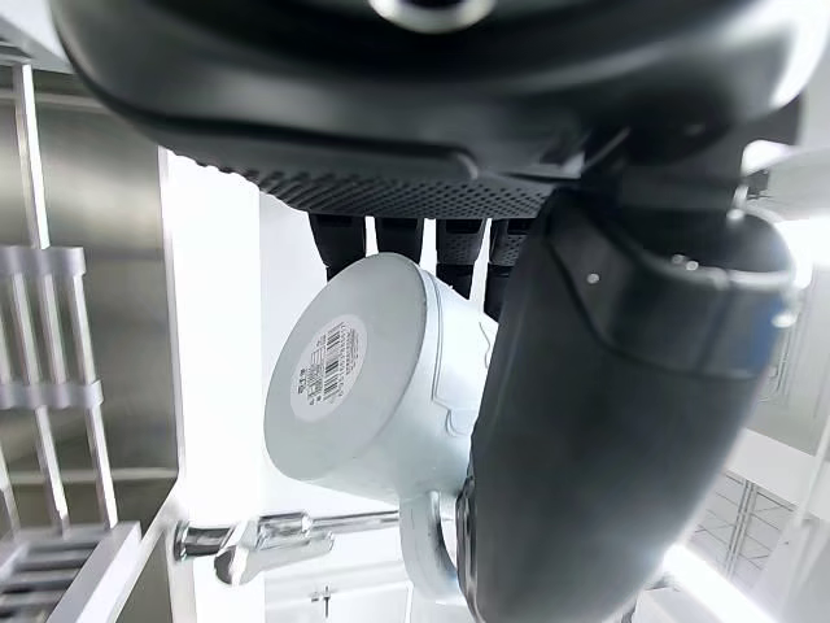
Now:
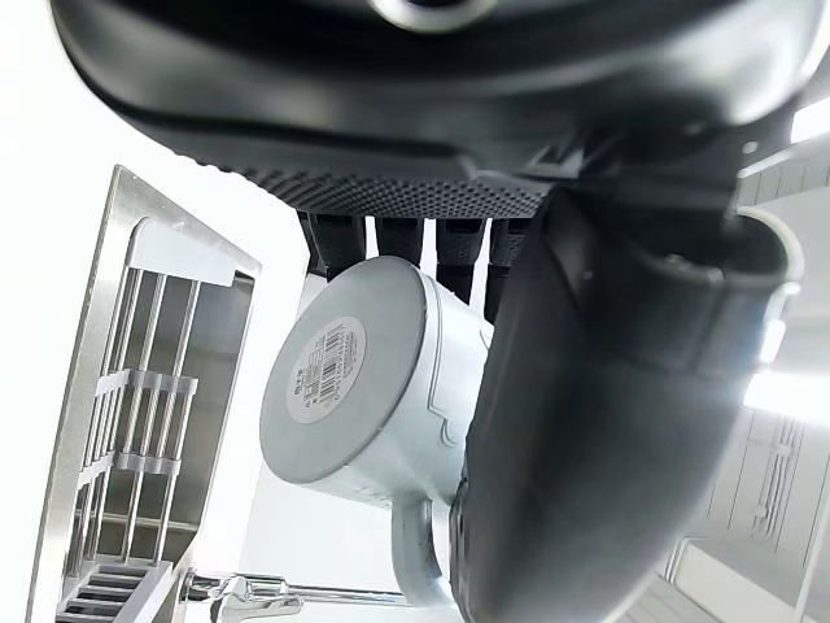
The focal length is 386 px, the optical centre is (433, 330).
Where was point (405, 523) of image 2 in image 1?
moved
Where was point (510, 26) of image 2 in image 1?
on the gripper
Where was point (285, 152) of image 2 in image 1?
on the gripper
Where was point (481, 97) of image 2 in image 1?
on the gripper
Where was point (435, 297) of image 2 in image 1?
moved
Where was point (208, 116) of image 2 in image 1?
on the gripper
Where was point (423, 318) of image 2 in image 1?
moved
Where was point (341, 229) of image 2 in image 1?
on the gripper
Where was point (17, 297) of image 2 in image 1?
out of view
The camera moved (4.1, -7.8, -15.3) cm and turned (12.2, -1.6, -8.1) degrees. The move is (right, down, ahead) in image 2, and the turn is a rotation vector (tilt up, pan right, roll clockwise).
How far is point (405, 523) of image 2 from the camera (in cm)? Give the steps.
Same point in image 1: it moved, so can't triangulate
Depth by eye ≈ 10.1 cm
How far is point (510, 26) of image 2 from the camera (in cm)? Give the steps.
Same point in image 1: it moves with the camera, so can't triangulate
Depth by eye ≈ 3.9 cm
